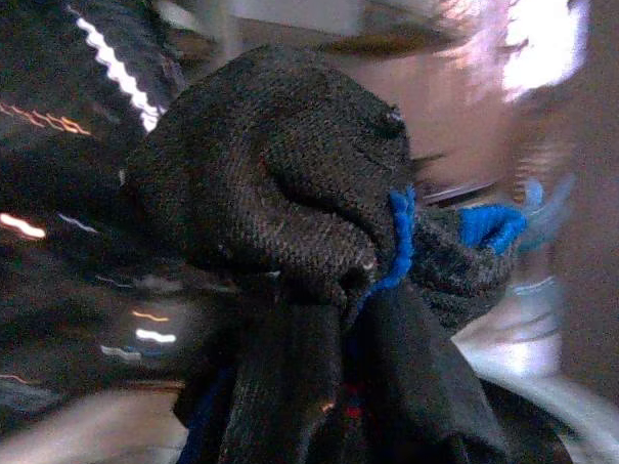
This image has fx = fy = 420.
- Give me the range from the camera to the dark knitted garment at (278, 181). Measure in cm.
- 7.5 cm.
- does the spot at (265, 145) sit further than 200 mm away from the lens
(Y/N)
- N.
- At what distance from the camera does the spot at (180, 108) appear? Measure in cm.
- 8.8 cm.
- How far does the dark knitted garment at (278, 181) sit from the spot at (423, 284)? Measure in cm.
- 4.4 cm.
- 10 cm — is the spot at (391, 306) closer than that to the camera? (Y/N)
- Y.
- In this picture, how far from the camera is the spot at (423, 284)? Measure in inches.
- 3.8 in.
